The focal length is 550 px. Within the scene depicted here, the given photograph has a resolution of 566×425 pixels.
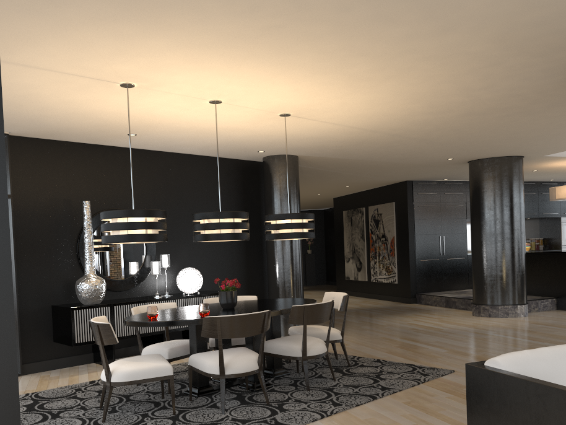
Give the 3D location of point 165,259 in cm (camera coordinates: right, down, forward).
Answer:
(-155, 62, 720)

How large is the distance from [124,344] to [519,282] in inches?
256

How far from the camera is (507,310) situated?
9.17 meters

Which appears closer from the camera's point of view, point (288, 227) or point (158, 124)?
point (288, 227)

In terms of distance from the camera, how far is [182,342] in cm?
525

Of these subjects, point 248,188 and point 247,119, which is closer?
point 247,119

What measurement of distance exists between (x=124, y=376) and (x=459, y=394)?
2807 millimetres

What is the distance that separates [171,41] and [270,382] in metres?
3.20

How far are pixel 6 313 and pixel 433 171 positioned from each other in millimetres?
10266

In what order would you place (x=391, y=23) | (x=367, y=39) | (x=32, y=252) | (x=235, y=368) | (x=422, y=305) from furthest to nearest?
(x=422, y=305), (x=32, y=252), (x=235, y=368), (x=367, y=39), (x=391, y=23)

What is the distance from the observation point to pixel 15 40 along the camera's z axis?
3.69 meters

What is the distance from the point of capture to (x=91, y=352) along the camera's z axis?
6.69 m

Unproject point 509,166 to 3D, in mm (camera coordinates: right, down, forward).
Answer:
(3823, -770, 9344)

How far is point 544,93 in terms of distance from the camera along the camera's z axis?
18.0 ft

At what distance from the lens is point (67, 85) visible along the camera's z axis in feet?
15.3

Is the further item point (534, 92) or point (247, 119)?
point (247, 119)

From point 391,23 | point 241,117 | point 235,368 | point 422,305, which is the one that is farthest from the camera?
point 422,305

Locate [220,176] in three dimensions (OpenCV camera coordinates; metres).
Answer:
(-0.93, -0.53, 8.28)

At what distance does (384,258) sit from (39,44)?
1028 cm

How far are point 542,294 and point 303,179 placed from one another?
5.14 m

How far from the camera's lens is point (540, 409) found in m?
2.04

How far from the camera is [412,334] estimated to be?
781 cm

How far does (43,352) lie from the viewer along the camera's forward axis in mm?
6301
